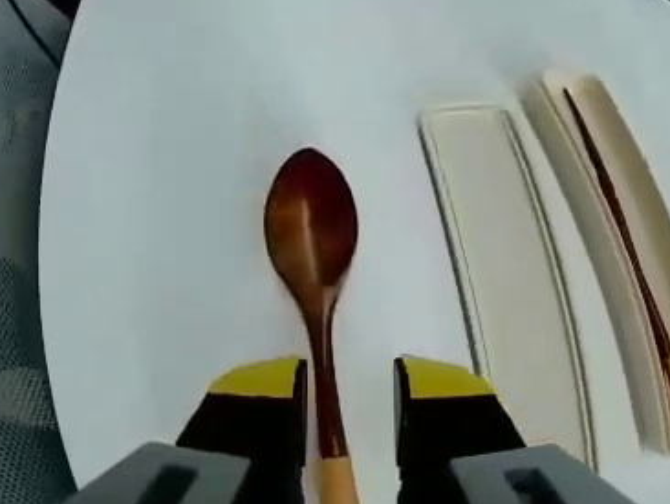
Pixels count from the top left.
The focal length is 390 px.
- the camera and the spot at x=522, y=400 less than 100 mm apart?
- no
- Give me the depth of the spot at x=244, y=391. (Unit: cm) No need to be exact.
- 9 cm, roughly.
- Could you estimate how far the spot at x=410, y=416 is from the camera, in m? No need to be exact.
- Roughly 0.08 m.
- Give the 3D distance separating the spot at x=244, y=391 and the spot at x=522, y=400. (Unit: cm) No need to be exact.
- They're about 13 cm apart.
